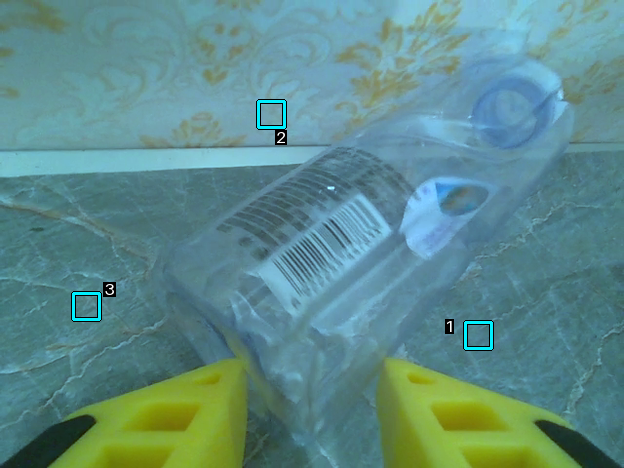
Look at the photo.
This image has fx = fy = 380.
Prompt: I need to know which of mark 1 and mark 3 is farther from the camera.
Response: mark 1

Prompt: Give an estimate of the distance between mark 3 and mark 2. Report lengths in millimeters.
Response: 94 mm

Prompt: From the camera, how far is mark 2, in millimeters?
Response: 150 mm

